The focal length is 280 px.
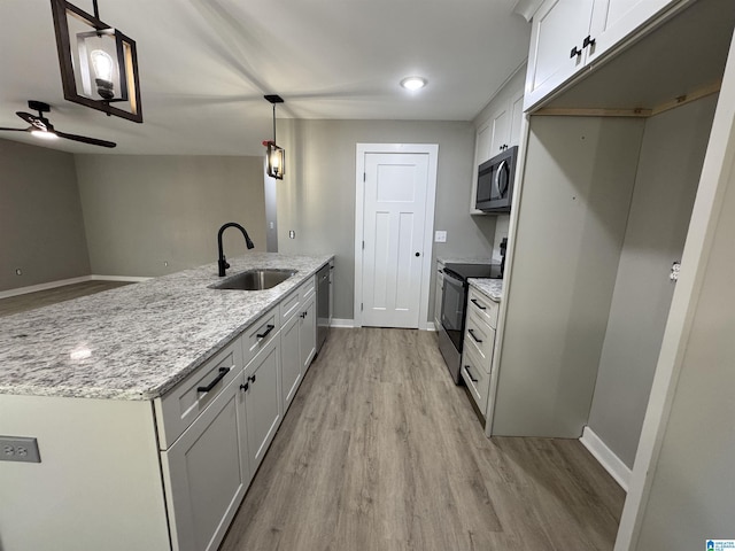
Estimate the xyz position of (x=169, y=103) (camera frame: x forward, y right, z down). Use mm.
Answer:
(3004, -2093, -1814)

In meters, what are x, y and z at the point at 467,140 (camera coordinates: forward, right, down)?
(3.30, 1.17, -1.57)

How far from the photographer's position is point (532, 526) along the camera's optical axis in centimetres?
135

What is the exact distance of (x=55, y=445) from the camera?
2.71ft

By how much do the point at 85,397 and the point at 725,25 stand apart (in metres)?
2.15

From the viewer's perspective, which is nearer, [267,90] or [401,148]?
[267,90]

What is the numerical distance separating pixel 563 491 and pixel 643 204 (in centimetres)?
160

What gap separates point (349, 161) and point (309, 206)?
2.38ft

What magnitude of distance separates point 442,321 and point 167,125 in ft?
14.3

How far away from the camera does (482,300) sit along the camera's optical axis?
1996 millimetres

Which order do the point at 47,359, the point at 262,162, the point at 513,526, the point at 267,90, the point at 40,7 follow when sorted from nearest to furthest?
the point at 47,359, the point at 513,526, the point at 40,7, the point at 267,90, the point at 262,162

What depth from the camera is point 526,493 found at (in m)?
1.52

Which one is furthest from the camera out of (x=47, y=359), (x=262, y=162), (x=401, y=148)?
(x=262, y=162)

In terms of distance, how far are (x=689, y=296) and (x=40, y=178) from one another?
325 inches

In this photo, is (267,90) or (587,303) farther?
(267,90)

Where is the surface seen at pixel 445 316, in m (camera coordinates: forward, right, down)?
(2.95, 0.80, 0.42)

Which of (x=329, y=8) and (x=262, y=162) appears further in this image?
(x=262, y=162)

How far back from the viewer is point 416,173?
3377 millimetres

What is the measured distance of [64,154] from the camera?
5.54m

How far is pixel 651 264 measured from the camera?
1.47 meters

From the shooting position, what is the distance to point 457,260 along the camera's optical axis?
129 inches

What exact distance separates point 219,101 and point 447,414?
11.8 ft

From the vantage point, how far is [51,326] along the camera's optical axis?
3.71 ft
